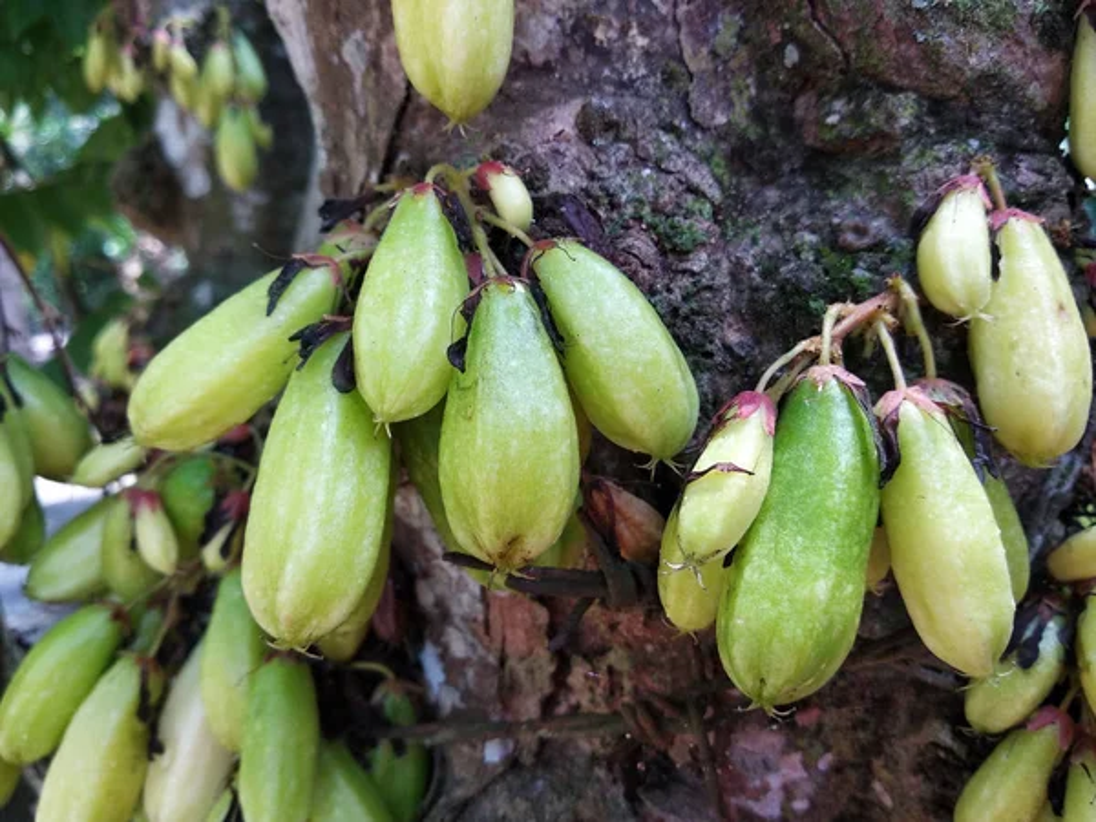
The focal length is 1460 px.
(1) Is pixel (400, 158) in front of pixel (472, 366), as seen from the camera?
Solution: No.
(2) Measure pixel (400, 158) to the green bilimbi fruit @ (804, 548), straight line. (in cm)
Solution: 15.0 centimetres.
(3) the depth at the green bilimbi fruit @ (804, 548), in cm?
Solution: 28.7 centimetres.
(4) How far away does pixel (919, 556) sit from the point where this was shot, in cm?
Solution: 29.3 centimetres.
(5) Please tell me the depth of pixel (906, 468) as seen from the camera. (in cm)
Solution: 29.6 centimetres.
